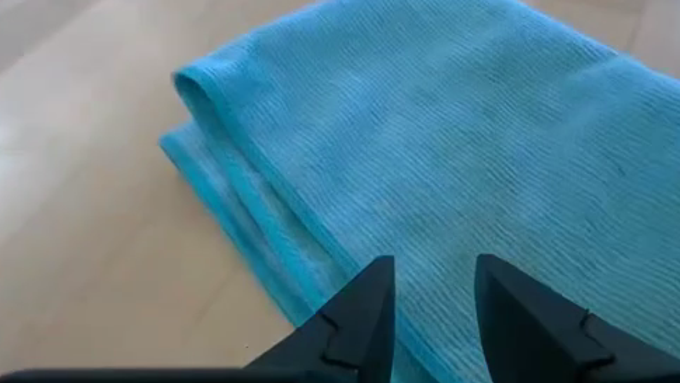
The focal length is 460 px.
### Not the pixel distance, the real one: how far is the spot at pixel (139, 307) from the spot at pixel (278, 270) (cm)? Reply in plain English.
As the crow flies, the spot at pixel (139, 307) to the spot at pixel (278, 270) is 4.9 cm.

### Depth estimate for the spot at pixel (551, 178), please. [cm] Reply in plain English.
Relative to the camera, the spot at pixel (551, 178) sits at a depth of 14.3 cm.

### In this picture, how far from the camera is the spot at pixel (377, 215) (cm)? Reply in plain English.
The depth of the spot at pixel (377, 215) is 15.0 cm.

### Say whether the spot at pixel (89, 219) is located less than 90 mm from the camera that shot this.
no

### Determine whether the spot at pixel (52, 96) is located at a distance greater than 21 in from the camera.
no

